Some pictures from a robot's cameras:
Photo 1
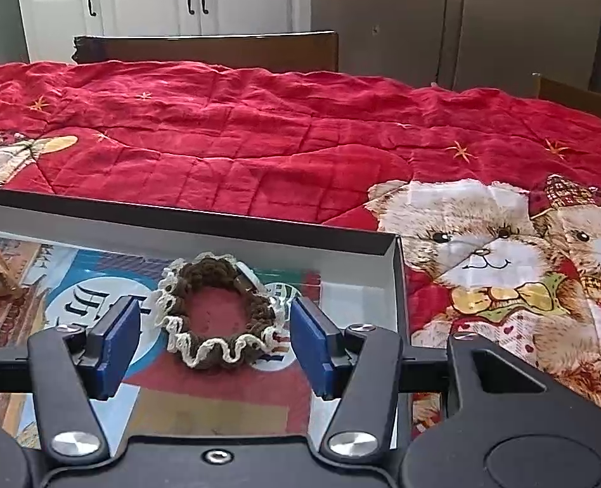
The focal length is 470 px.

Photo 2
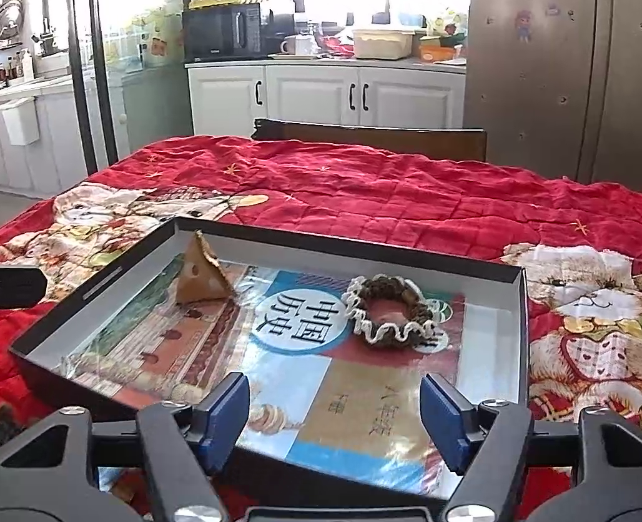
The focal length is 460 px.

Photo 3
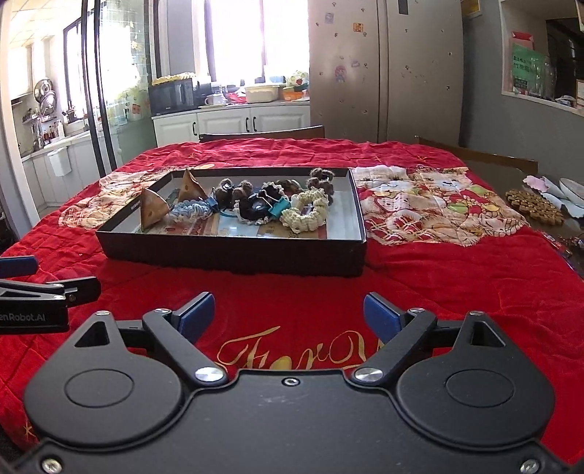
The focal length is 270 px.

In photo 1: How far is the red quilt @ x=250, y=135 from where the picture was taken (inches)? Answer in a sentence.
In camera coordinates, the red quilt @ x=250, y=135 has a depth of 17.1 inches.

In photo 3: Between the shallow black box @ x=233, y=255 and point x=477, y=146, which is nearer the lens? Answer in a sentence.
Of the shallow black box @ x=233, y=255 and point x=477, y=146, the one nearer the lens is the shallow black box @ x=233, y=255.

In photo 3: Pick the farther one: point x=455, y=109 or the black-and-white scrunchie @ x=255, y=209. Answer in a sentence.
Comparing point x=455, y=109 with the black-and-white scrunchie @ x=255, y=209, the object at greater depth is point x=455, y=109.

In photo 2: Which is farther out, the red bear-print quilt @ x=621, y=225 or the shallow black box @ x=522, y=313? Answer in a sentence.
As for the red bear-print quilt @ x=621, y=225 and the shallow black box @ x=522, y=313, the farther away is the red bear-print quilt.

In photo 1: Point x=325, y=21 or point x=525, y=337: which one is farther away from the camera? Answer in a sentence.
Of point x=325, y=21 and point x=525, y=337, the one sitting further away is point x=325, y=21.

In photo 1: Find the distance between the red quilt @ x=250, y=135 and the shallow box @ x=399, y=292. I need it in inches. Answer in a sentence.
The shallow box @ x=399, y=292 lies at a distance from the red quilt @ x=250, y=135 of about 9.9 inches.

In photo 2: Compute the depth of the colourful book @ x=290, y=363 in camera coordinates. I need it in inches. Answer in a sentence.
The depth of the colourful book @ x=290, y=363 is 12.0 inches.

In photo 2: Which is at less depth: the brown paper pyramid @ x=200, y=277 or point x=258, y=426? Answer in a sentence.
Between the brown paper pyramid @ x=200, y=277 and point x=258, y=426, the one that comes first in depth is point x=258, y=426.

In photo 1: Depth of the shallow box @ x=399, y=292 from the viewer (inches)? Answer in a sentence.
Measured from the camera, the shallow box @ x=399, y=292 is 9.5 inches away.

